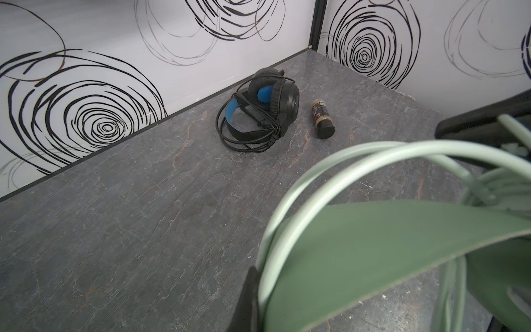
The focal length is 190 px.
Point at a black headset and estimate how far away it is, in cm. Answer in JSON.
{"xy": [271, 93], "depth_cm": 42.6}
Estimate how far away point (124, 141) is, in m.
0.473
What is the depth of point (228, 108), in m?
0.473
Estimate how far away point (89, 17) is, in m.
0.354
